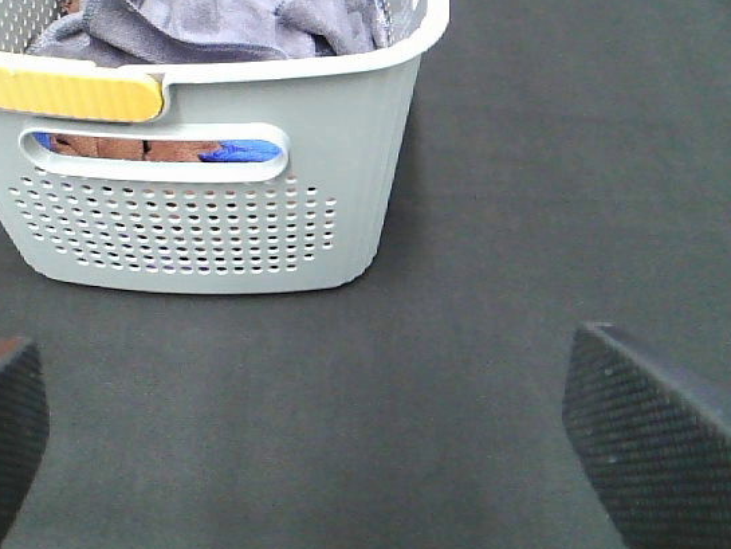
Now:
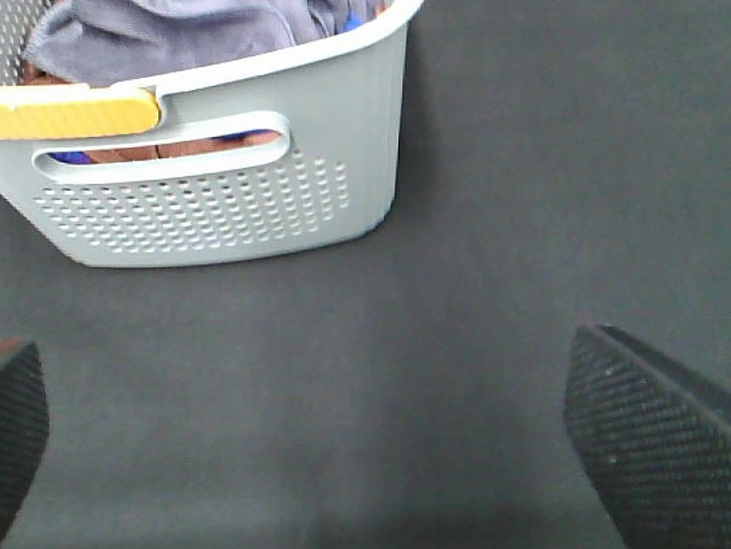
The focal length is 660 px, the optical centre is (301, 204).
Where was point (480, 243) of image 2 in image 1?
[458, 312]
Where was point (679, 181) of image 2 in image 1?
[660, 280]
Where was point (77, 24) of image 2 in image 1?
[85, 37]
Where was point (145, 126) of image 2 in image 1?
[145, 116]
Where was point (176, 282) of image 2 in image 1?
[138, 308]
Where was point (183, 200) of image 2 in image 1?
[165, 213]
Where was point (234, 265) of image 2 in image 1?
[201, 298]
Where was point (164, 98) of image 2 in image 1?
[170, 88]
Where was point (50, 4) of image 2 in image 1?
[60, 17]
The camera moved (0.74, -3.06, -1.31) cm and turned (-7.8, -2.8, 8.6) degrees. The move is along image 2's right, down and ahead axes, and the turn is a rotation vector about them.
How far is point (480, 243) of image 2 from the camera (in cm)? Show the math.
In image 1: (458, 312)
Lens distortion: small
Corrected for the turn = (458, 312) rotated by (7.8, 2.8, -8.6) degrees = (498, 195)
Disparity in y = 195 - 243 = -48 px
Pixels from centre = 195 - 204 = -9 px
Depth = (focal length * move down - pixels from centre * move ahead) / disparity = (660 * (-3.06) - (-9) * (-1.31)) / (-48) = (-2019.6 - 11.79) / (-48) = -2031.39 / (-48) = 42.3 cm
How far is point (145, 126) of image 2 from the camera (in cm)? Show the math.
In image 1: (145, 116)
Lens distortion: small
Corrected for the turn = (145, 116) rotated by (7.8, 2.8, -8.6) degrees = (157, 47)
Disparity in y = 47 - 126 = -79 px
Pixels from centre = 47 - 204 = -157 px
Depth = (focal length * move down - pixels from centre * move ahead) / disparity = (660 * (-3.06) - (-157) * (-1.31)) / (-79) = (-2019.6 - 205.67) / (-79) = -2225.27 / (-79) = 28.2 cm
